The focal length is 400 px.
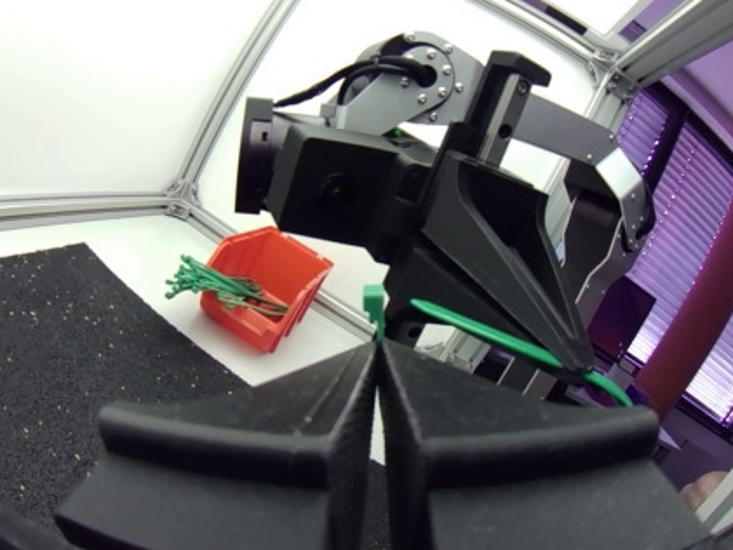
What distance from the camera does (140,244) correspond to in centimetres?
63.0

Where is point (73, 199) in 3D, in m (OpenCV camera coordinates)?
(-0.504, -0.119, 0.534)

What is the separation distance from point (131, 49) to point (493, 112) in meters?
0.64

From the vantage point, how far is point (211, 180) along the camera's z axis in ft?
2.81

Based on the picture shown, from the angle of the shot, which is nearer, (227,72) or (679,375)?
(227,72)

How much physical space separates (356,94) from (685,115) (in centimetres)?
298.6

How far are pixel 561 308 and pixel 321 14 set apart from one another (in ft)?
2.85

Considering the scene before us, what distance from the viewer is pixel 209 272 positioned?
0.51 meters

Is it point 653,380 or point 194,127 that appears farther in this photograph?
point 653,380

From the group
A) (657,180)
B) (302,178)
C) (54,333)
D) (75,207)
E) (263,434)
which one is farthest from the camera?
(657,180)

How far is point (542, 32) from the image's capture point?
2.123ft

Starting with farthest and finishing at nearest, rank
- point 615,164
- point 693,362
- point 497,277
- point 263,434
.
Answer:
point 693,362 > point 615,164 > point 497,277 > point 263,434

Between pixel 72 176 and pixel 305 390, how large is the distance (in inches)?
28.10

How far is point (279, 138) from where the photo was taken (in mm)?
196

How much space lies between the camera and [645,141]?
6.926 feet

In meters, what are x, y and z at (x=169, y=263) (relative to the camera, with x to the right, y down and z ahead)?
(-0.351, -0.015, 0.643)

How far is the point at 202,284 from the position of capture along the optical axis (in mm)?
454

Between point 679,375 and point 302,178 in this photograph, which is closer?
point 302,178

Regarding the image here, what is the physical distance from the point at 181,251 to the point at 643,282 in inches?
108.49

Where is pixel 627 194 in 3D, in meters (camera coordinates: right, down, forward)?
(0.228, -0.067, 0.285)

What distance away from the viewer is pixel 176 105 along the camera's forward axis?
69.1cm

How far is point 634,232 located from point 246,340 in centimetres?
51.7

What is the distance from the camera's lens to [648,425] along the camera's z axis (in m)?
0.04
